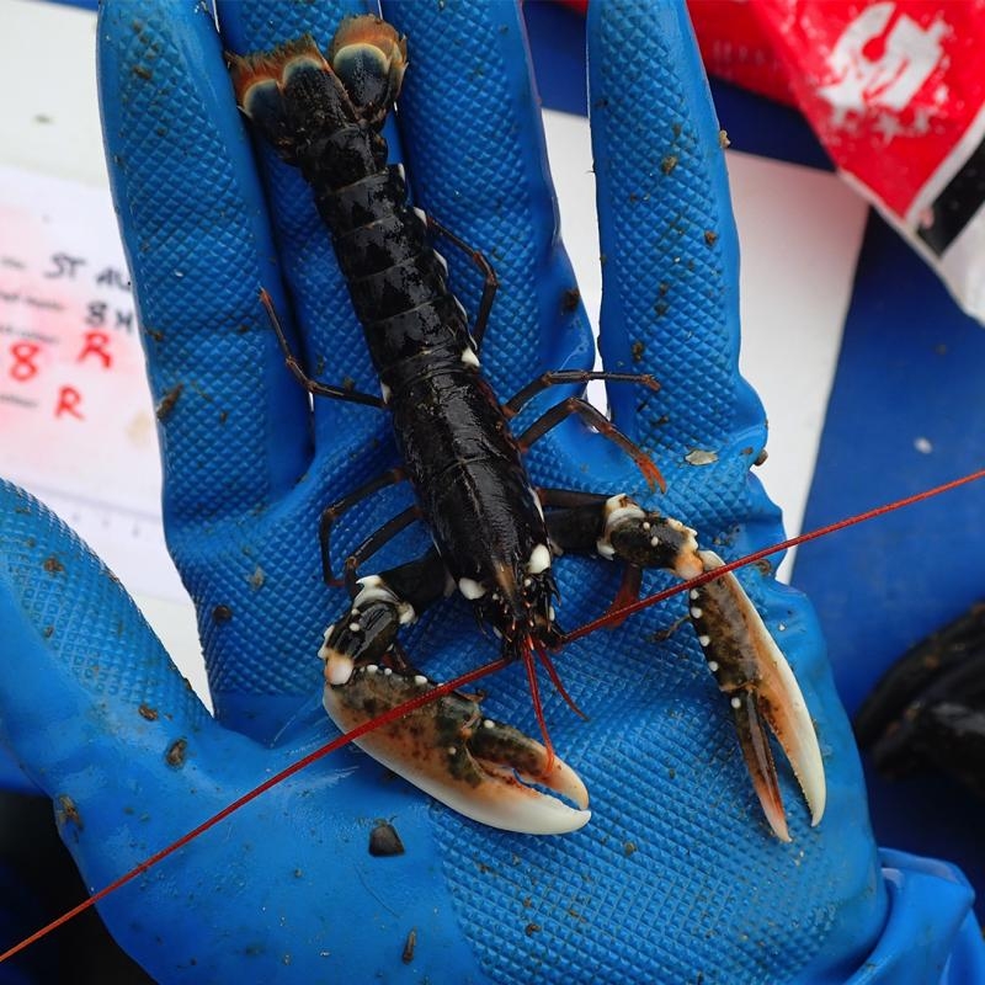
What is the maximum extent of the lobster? 160 mm
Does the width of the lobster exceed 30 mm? yes
